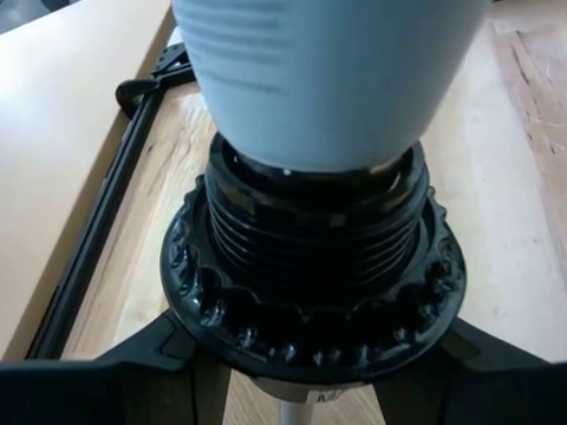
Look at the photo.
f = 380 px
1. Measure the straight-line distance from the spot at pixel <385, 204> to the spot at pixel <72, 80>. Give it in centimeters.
80.8 cm
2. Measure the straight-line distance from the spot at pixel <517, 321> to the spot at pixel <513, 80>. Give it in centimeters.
22.9 cm
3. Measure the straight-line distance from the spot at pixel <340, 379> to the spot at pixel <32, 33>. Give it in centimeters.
123.9 cm
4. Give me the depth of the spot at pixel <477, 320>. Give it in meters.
0.263 m
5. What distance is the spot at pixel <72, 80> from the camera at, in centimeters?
70.5 cm
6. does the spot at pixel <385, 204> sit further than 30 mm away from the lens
Yep
